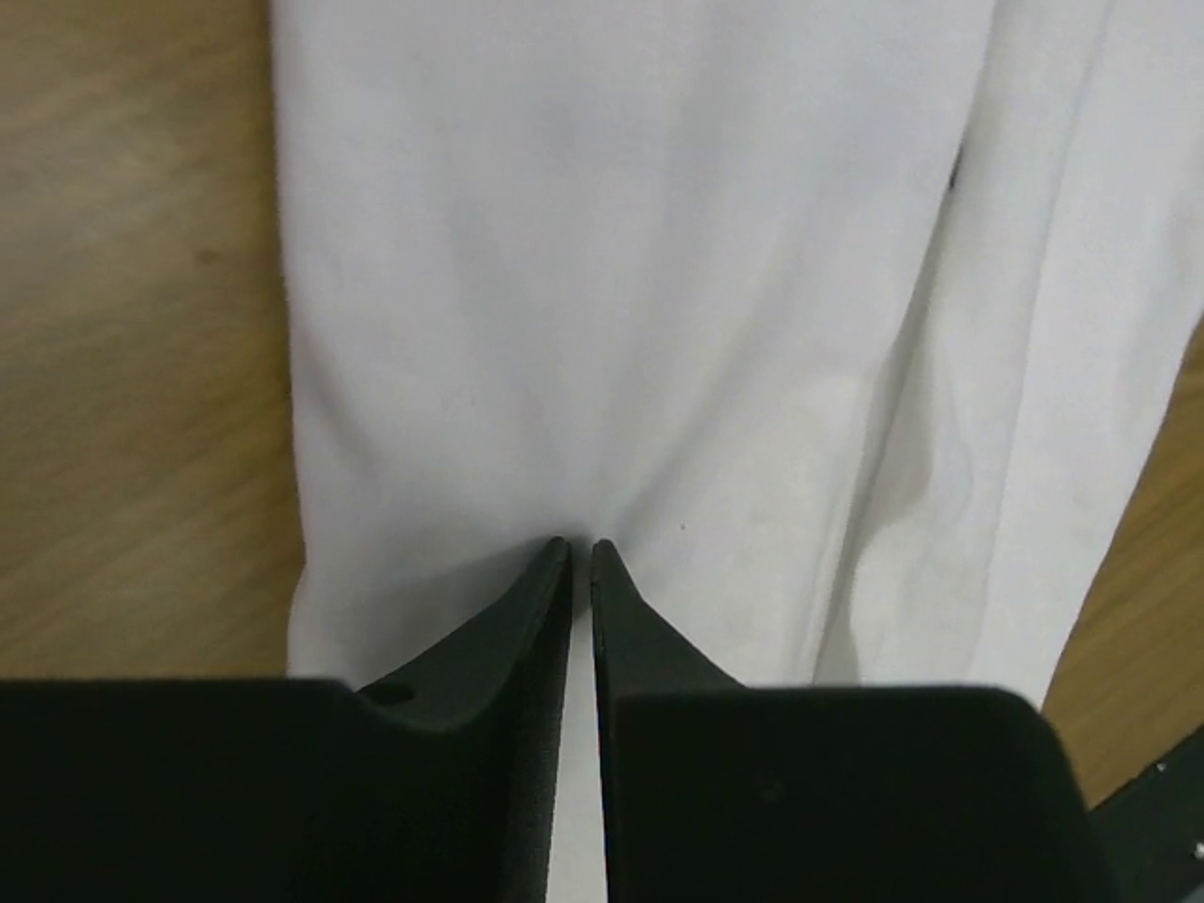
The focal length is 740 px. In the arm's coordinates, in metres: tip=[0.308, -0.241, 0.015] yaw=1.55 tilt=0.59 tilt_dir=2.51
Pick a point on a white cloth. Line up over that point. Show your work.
White cloth: pixel (616, 292)
Spot straight below the gripper: (571, 547)
Offset right in the picture ~ 0.009 m
Offset up in the picture ~ 0.052 m
Picture right, in the arm's axes = (cos(yaw), sin(yaw)) = (cos(1.55), sin(1.55)) = (0.021, 1.000)
Picture up, in the arm's axes = (-sin(yaw), cos(yaw)) = (-1.000, 0.021)
Move = offset right * picture right + offset up * picture up = 0.009 * (0.021, 1.000) + 0.052 * (-1.000, 0.021) = (-0.052, 0.010) m
New position = tip + move = (0.308, -0.241) + (-0.052, 0.010) = (0.256, -0.231) m
Distance to move = sqrt((-0.052)**2 + 0.010**2) = 0.053 m
Lined up before the move (within 0.02 m)? 0.053 >= 0.02, so no
